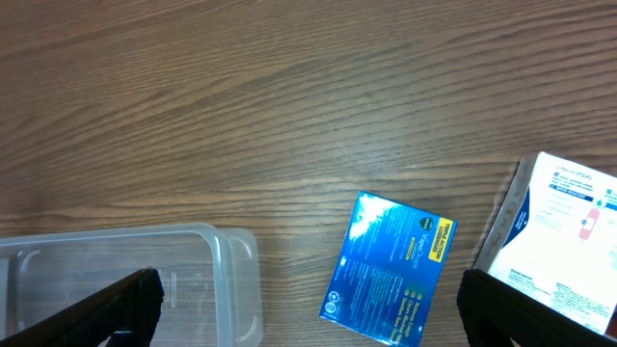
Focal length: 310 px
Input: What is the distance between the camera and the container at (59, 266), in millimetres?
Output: Approx. 351 mm
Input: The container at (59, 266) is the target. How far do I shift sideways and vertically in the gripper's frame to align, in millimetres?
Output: Left 281 mm, down 172 mm
